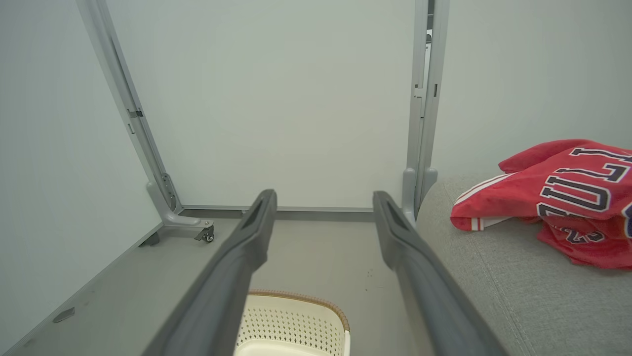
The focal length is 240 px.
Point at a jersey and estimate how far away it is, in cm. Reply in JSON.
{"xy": [563, 186], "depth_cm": 25.0}
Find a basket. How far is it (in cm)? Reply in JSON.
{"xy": [295, 324], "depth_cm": 52.3}
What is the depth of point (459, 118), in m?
0.712
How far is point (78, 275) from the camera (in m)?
0.658
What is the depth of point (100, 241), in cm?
72.4
